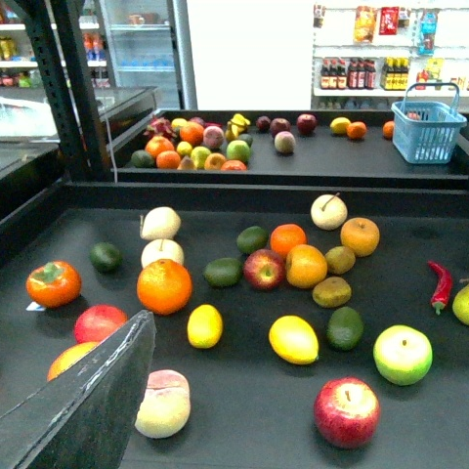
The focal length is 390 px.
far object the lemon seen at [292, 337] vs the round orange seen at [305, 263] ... The round orange.
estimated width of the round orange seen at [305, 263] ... 79 mm.
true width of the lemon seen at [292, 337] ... 74 mm.
